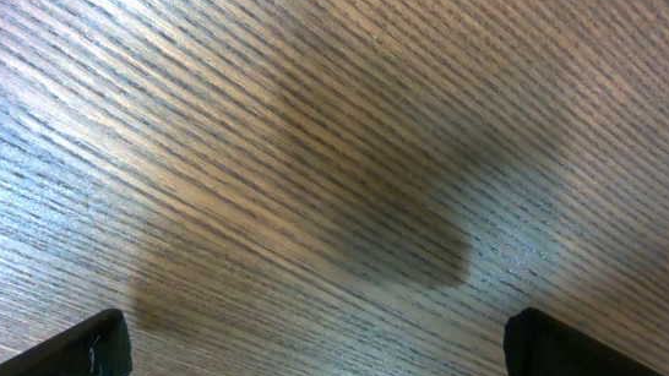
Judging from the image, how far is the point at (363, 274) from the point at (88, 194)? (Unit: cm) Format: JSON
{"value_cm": 6.9}

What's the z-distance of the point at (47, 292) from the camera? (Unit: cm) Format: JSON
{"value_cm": 9.6}

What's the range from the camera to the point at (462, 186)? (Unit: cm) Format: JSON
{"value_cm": 9.9}

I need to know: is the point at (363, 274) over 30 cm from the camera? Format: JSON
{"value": false}

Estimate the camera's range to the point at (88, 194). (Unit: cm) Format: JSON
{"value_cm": 8.9}

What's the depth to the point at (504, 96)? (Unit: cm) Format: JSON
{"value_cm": 9.3}

